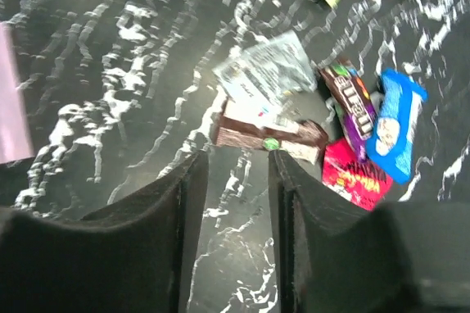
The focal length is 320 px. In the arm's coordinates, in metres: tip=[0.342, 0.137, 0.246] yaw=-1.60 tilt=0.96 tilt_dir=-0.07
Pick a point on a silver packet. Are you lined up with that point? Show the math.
Silver packet: at (263, 74)
Going straight down, the gripper lands at: (233, 148)
Offset right in the image ≈ 0.031 m
Offset up in the image ≈ 0.079 m
Image right, in the arm's axes = (cos(yaw), sin(yaw)) = (cos(-1.60), sin(-1.60)) = (-0.029, -1.000)
Image up, in the arm's axes = (-sin(yaw), cos(yaw)) = (1.000, -0.029)
Move = offset right × image right + offset up × image up = 0.031 × (-0.029, -1.000) + 0.079 × (1.000, -0.029) = (0.078, -0.033) m
Target = tip + move = (0.342, 0.137) + (0.078, -0.033) = (0.420, 0.104) m
Length of the move = √(0.078² + (-0.033)²) = 0.085 m
Lined up (within 0.02 m)? 0.085 ≥ 0.02, so no
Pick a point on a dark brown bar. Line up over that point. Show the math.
Dark brown bar: at (268, 135)
Going straight down, the gripper lands at: (233, 148)
Offset right in the image ≈ 0.038 m
Offset up in the image ≈ 0.015 m
Image right, in the arm's axes = (cos(yaw), sin(yaw)) = (cos(-1.60), sin(-1.60)) = (-0.029, -1.000)
Image up, in the arm's axes = (-sin(yaw), cos(yaw)) = (1.000, -0.029)
Move = offset right × image right + offset up × image up = 0.038 × (-0.029, -1.000) + 0.015 × (1.000, -0.029) = (0.014, -0.038) m
Target = tip + move = (0.342, 0.137) + (0.014, -0.038) = (0.356, 0.099) m
Length of the move = √(0.014² + (-0.038)²) = 0.040 m
Lined up to begin with (within 0.02 m)? 0.040 ≥ 0.02, so no
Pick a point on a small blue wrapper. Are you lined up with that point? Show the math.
Small blue wrapper: at (394, 124)
Going straight down, the gripper lands at: (233, 148)
Offset right in the image ≈ 0.166 m
Offset up in the image ≈ 0.026 m
Image right, in the arm's axes = (cos(yaw), sin(yaw)) = (cos(-1.60), sin(-1.60)) = (-0.029, -1.000)
Image up, in the arm's axes = (-sin(yaw), cos(yaw)) = (1.000, -0.029)
Move = offset right × image right + offset up × image up = 0.166 × (-0.029, -1.000) + 0.026 × (1.000, -0.029) = (0.021, -0.167) m
Target = tip + move = (0.342, 0.137) + (0.021, -0.167) = (0.363, -0.030) m
Length of the move = √(0.021² + (-0.167)²) = 0.168 m
Lined up (within 0.02 m)? 0.168 ≥ 0.02, so no
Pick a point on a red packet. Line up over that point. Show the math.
Red packet: at (354, 174)
Going straight down, the gripper lands at: (233, 148)
Offset right in the image ≈ 0.138 m
Offset up in the image ≈ -0.028 m
Image right, in the arm's axes = (cos(yaw), sin(yaw)) = (cos(-1.60), sin(-1.60)) = (-0.029, -1.000)
Image up, in the arm's axes = (-sin(yaw), cos(yaw)) = (1.000, -0.029)
Move = offset right × image right + offset up × image up = 0.138 × (-0.029, -1.000) + (-0.028) × (1.000, -0.029) = (-0.032, -0.137) m
Target = tip + move = (0.342, 0.137) + (-0.032, -0.137) = (0.310, 0.000) m
Length of the move = √((-0.032)² + (-0.137)²) = 0.141 m
Lined up to begin with (within 0.02 m)? 0.141 ≥ 0.02, so no
